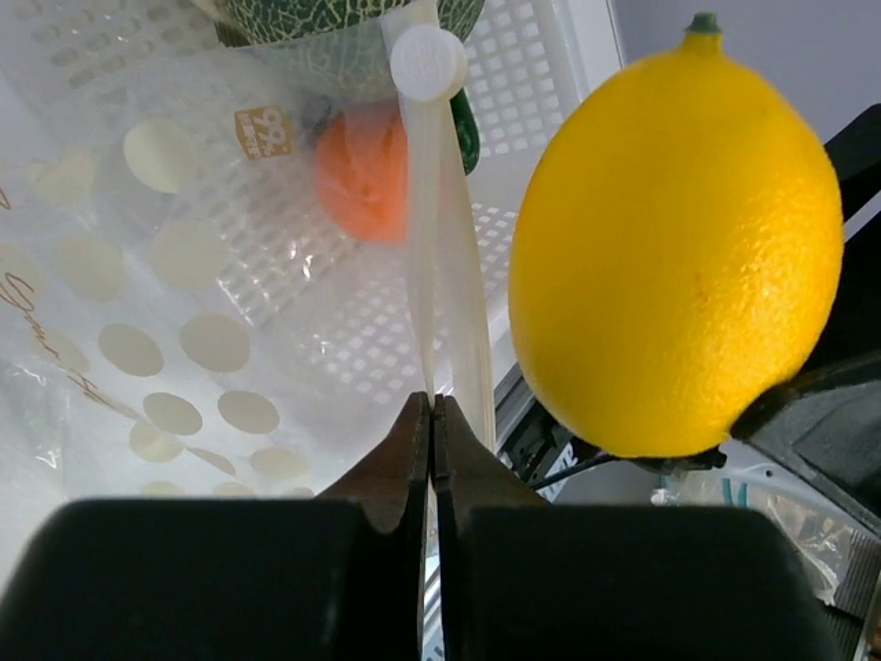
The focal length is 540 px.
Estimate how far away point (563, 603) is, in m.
0.029
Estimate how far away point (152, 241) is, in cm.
26.4
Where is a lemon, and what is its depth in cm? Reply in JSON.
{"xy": [677, 251], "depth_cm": 9.1}
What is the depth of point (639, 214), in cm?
9.2
